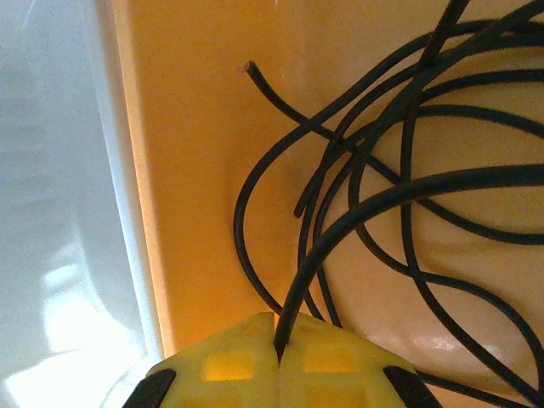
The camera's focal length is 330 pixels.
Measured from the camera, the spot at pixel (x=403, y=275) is 5 in away.
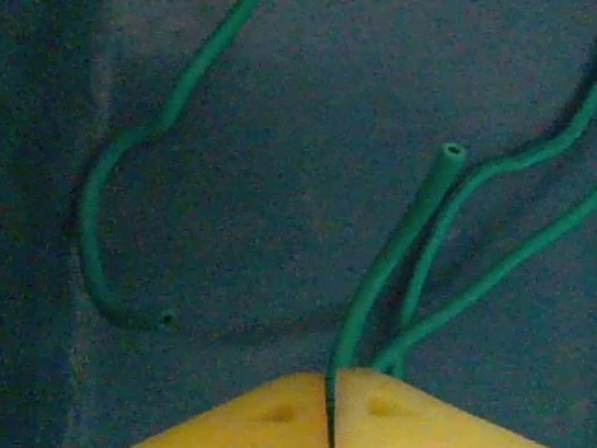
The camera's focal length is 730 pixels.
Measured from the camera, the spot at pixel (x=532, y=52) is 5 in away.
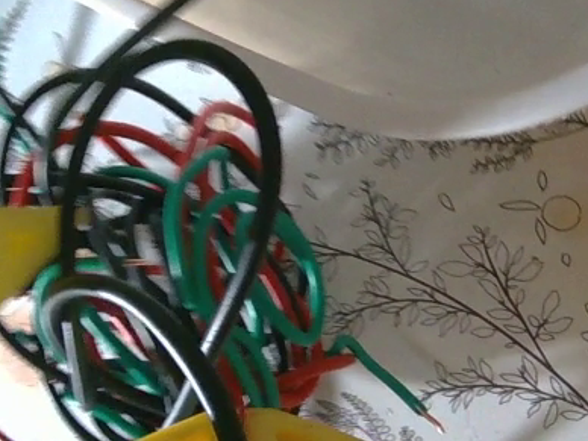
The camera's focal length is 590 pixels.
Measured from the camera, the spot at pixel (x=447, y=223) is 6 in away.
